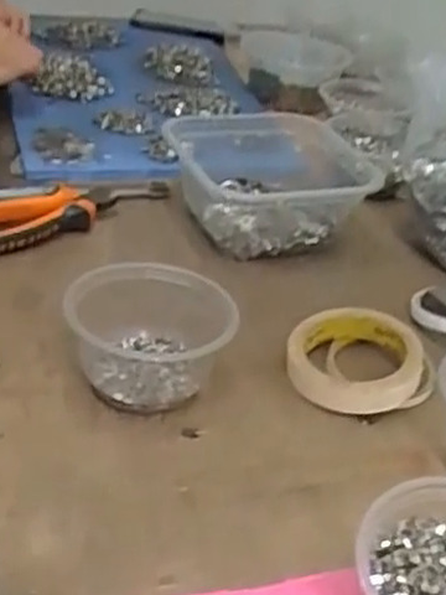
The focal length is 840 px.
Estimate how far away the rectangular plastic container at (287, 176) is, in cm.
81.9
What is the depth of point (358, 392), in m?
0.61
